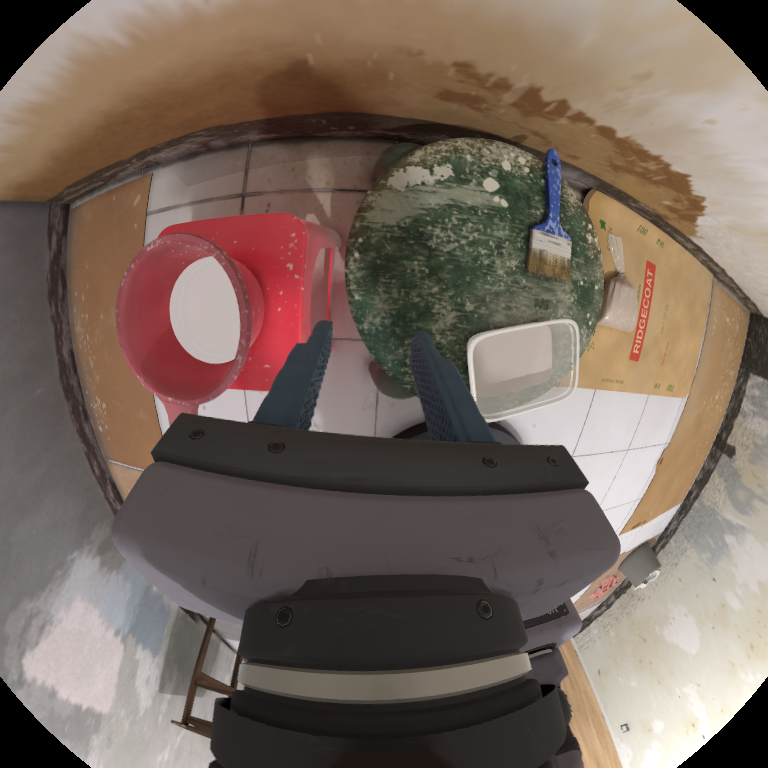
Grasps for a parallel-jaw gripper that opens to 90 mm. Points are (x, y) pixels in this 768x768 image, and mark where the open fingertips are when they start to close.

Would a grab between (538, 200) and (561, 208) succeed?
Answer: Yes

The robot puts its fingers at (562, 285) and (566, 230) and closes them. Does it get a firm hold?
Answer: Yes

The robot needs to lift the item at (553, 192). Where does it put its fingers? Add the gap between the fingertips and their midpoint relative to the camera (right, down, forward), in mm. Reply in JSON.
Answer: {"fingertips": [[535, 210], [563, 219]], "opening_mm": 51, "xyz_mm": [237, -242, 319]}

